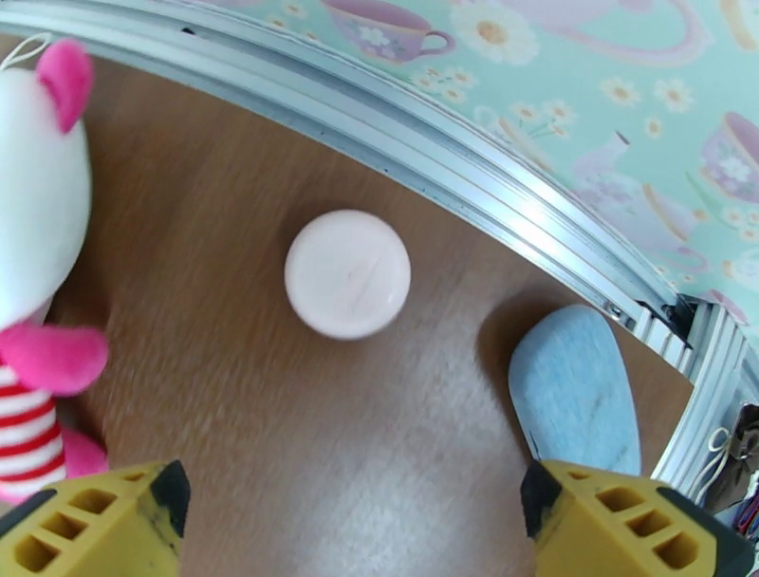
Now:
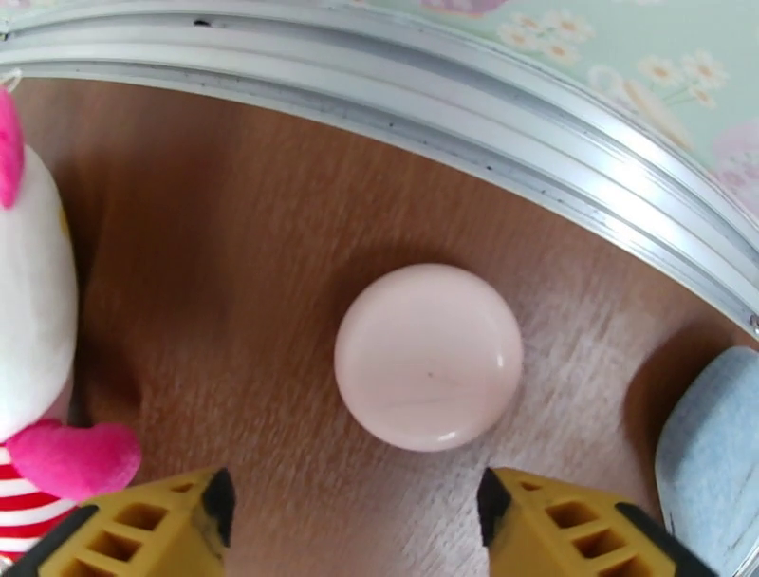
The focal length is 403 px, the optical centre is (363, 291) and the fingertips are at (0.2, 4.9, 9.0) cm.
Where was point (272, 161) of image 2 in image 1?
[242, 144]
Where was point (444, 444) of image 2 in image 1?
[352, 332]
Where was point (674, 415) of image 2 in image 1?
[520, 346]
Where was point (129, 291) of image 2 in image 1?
[116, 226]
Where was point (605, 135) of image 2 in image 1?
[481, 157]
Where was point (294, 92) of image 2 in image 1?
[258, 99]
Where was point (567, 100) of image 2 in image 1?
[455, 130]
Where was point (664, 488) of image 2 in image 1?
[518, 402]
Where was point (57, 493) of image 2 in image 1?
[35, 383]
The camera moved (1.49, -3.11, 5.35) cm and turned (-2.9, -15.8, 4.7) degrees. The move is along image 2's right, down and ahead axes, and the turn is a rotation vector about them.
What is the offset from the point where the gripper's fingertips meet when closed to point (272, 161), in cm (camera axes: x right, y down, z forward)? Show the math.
Match in image 1: (242, 144)
Lens distortion: too large to triangulate
Depth by eye ≈ 11.3 cm
Right of the camera ≈ -2.7 cm
Down from the camera ≈ -3.9 cm
From the fingertips = (right, down, depth) - fingertips = (-2.7, -3.9, 11.3) - (0.2, 4.9, 9.0) = (-2.9, -8.8, 2.3) cm
Between the fingers? no
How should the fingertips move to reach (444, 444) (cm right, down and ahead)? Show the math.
Match in image 1: (352, 332)
Lens distortion: too large to triangulate
Depth by eye ≈ 9.4 cm
Right of the camera ≈ 2.0 cm
Down from the camera ≈ 3.9 cm
From the fingertips = (right, down, depth) - fingertips = (2.0, 3.9, 9.4) - (0.2, 4.9, 9.0) = (1.8, -1.0, 0.4) cm
Between the fingers? maybe
